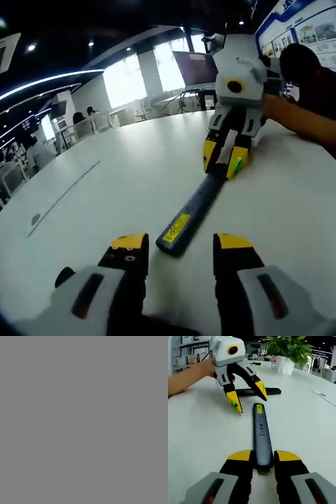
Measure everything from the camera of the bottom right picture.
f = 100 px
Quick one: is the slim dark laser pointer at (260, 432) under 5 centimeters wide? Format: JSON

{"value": true}

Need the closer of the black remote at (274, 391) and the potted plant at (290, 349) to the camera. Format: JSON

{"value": "black remote"}

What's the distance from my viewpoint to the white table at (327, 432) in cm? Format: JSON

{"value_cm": 16.8}

